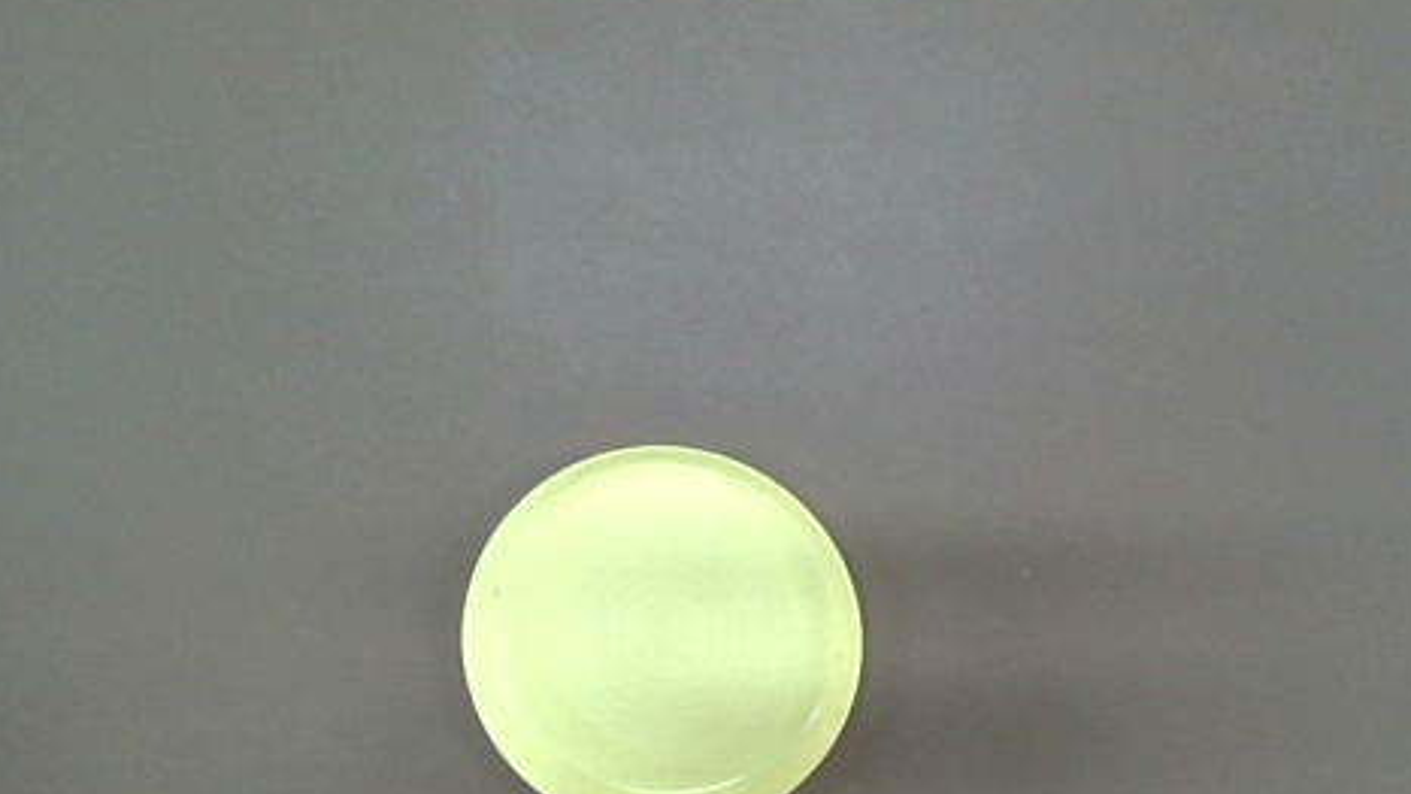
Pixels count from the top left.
| estimated width of the yellow plate | 7.2in. |
